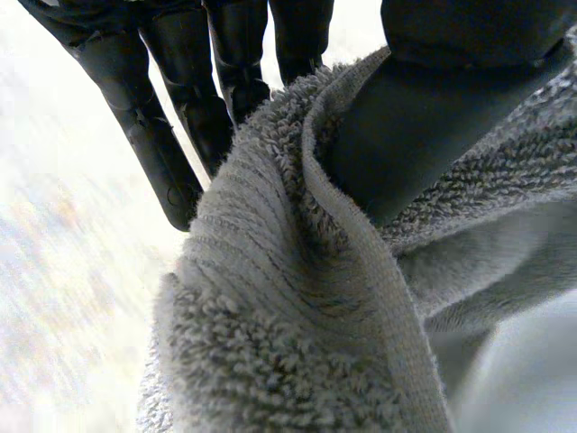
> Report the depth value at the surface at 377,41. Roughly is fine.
I'd say 74 cm.
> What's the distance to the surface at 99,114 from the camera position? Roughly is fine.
The surface at 99,114 sits about 58 cm away.
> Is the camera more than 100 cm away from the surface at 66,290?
No.
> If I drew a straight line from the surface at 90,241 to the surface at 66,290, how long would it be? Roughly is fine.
8 cm
